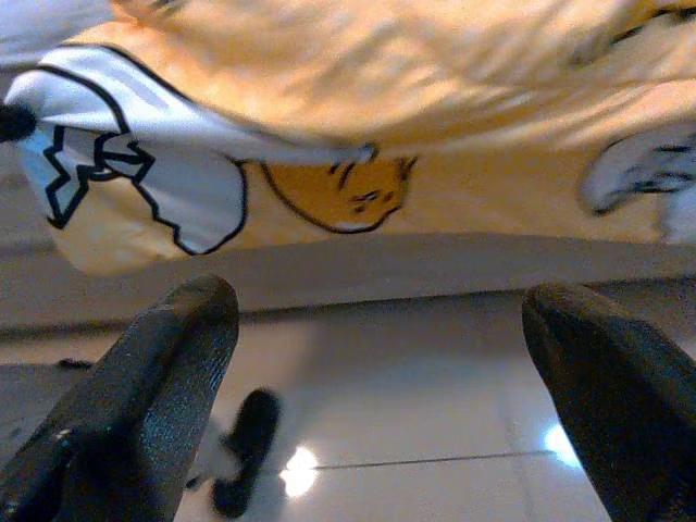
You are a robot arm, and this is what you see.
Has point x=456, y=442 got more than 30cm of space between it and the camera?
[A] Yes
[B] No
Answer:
A
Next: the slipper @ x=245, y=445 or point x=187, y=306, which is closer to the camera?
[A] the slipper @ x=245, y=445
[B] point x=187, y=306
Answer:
B
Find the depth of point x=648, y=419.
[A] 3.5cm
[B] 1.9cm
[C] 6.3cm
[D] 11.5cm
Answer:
C
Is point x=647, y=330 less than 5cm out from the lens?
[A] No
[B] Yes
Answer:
A
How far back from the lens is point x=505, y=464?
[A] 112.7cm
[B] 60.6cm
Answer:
B
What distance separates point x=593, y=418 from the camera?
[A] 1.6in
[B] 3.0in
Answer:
B
